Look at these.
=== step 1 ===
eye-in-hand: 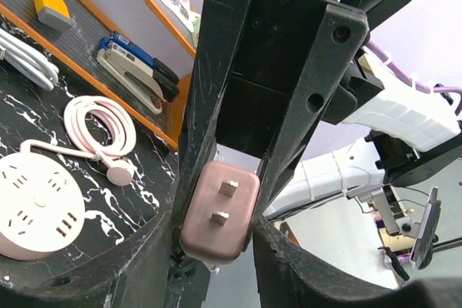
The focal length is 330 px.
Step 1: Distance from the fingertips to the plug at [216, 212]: 1 cm.
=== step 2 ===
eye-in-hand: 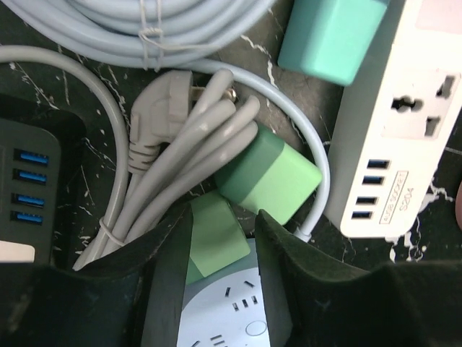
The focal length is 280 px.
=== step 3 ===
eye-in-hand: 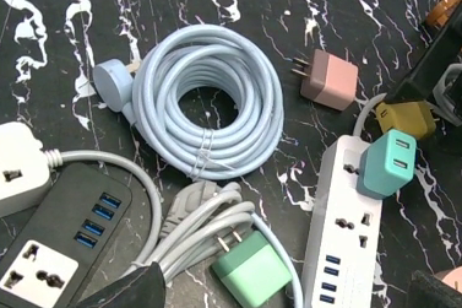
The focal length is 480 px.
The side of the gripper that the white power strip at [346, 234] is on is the right.
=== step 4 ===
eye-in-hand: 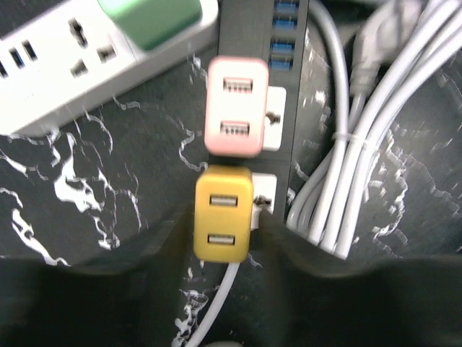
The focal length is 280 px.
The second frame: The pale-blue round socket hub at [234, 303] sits 7 cm from the gripper's fingertips.
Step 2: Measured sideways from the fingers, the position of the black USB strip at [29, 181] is 9 cm to the left.
